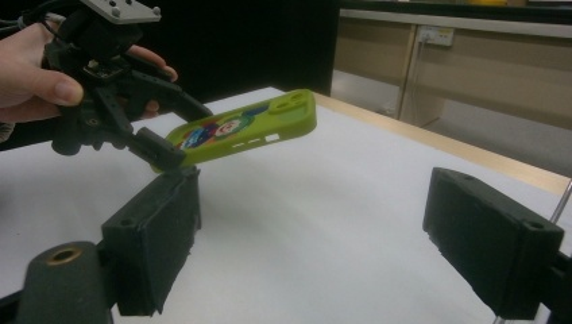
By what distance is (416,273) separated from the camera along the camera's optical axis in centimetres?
24.2

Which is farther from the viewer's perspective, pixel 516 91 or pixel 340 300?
pixel 516 91

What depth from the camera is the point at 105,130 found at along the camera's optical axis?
0.218 metres

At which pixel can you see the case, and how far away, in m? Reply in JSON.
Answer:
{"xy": [256, 128], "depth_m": 0.242}

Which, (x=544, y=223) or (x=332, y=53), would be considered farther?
(x=332, y=53)

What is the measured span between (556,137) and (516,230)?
8.123 ft

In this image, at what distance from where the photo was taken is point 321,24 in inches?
55.59

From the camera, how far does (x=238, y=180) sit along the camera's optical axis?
0.362 meters

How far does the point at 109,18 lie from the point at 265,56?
47.13 inches

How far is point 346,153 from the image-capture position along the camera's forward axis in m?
0.418

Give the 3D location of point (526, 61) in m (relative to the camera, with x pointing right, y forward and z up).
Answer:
(1.062, 1.284, 0.444)

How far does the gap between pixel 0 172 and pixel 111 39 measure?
1.015ft

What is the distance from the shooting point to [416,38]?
5.160 feet

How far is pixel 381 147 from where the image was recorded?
431 millimetres

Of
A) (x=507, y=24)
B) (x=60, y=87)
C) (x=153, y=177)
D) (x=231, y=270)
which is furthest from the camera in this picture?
(x=507, y=24)

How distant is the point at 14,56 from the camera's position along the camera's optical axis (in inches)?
8.53

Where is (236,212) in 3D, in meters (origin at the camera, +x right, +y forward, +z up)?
(-0.052, 0.310, -0.053)

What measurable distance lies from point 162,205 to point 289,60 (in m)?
1.488
